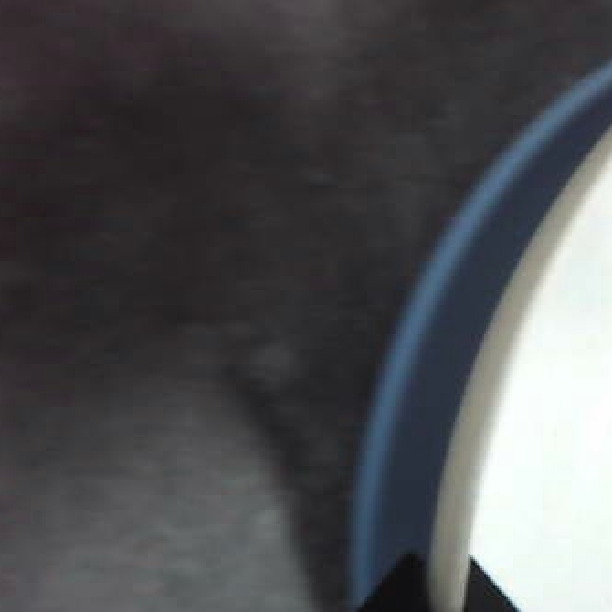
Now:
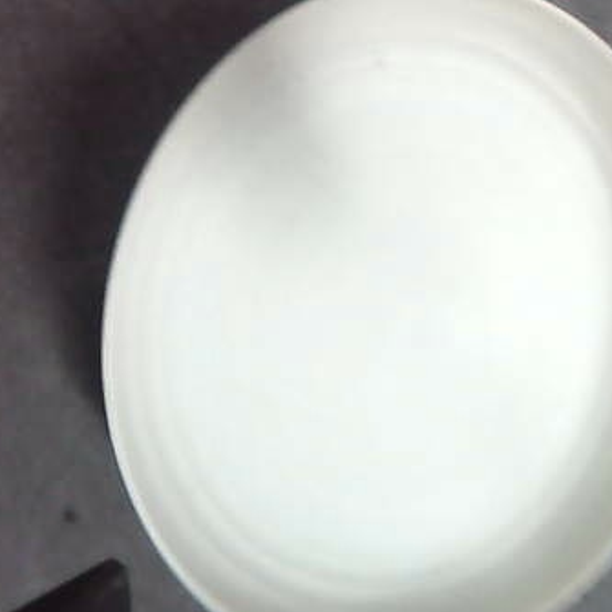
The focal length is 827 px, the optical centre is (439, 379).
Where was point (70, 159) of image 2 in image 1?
[235, 178]
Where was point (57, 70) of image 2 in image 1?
[245, 42]
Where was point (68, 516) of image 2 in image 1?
out of view
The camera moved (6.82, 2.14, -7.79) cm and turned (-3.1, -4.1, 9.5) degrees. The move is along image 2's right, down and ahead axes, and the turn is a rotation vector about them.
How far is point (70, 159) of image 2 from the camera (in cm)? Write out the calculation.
Same point in image 1: (235, 178)
Lens distortion: small
Without the rotation = (235, 178) rotated by (3.1, 4.1, -9.5) degrees = (260, 166)
Disparity in x = 260 − 70 = 190 px
Pixels from centre = 260 − 439 = -179 px
Depth = (focal length × move right − pixels from centre × move ahead) / disparity = (827 × 6.82 − (-179) × (-7.79)) / 190 = (5640.14 − 1394.41) / 190 = 4245.73 / 190 = 22.3 cm
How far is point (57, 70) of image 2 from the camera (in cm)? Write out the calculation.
Same point in image 1: (245, 42)
Lens distortion: small
Without the rotation = (245, 42) rotated by (3.1, 4.1, -9.5) degrees = (246, 27)
Disparity in x = 246 − 57 = 189 px
Pixels from centre = 246 − 439 = -193 px
Depth = (focal length × move right − pixels from centre × move ahead) / disparity = (827 × 6.82 − (-193) × (-7.79)) / 189 = (5640.14 − 1503.47) / 189 = 4136.67 / 189 = 21.9 cm
